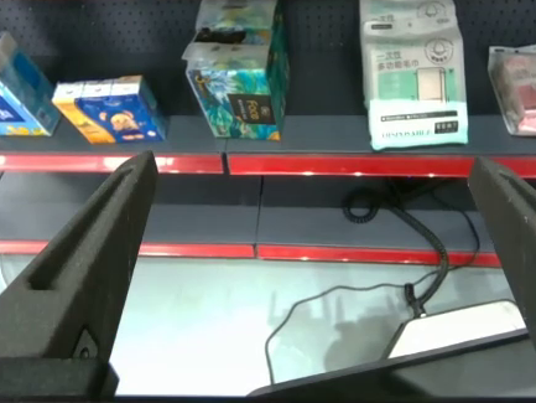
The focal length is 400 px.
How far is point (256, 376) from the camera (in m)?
1.070
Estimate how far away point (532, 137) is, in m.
0.741
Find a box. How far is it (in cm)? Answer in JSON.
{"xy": [108, 107], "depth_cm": 70.0}
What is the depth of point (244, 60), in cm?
62.2
